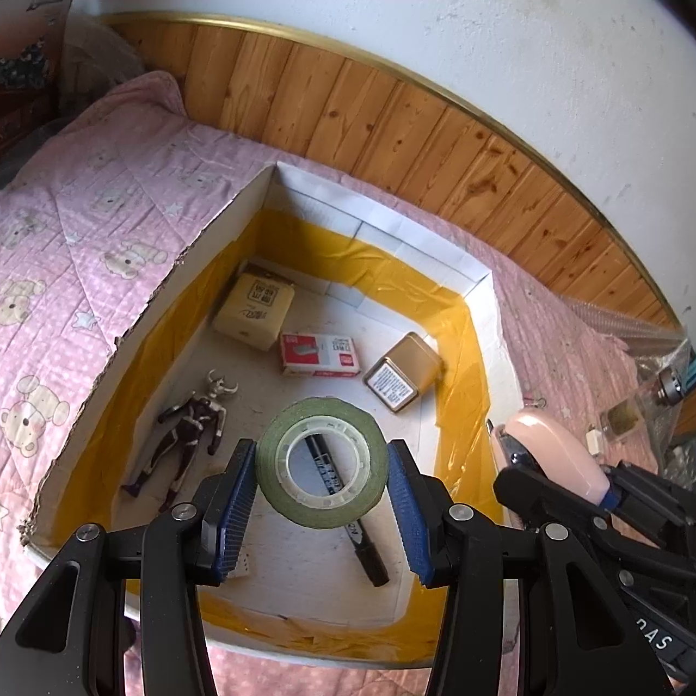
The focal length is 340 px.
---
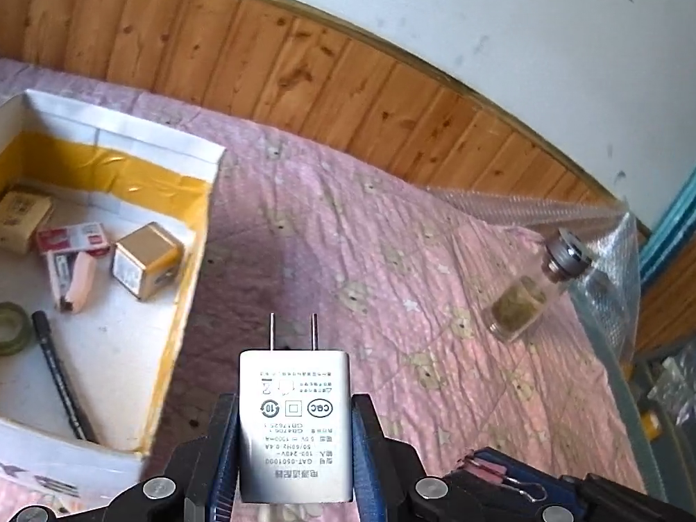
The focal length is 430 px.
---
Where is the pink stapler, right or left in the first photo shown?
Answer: right
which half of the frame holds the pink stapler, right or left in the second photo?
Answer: left
